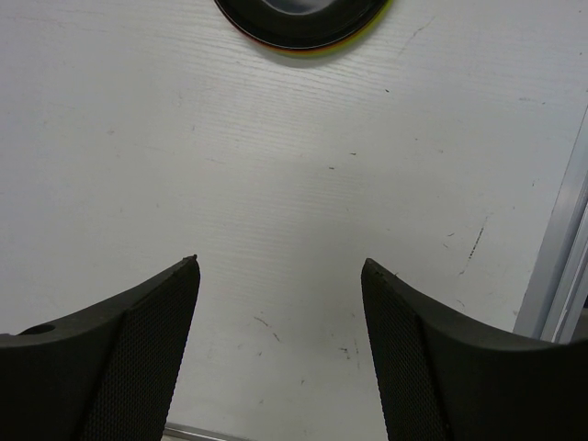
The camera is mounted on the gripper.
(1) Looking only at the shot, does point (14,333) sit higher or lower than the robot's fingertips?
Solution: Lower.
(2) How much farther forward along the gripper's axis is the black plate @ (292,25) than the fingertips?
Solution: Roughly 21 cm.
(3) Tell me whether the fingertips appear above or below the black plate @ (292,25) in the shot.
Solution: Below.
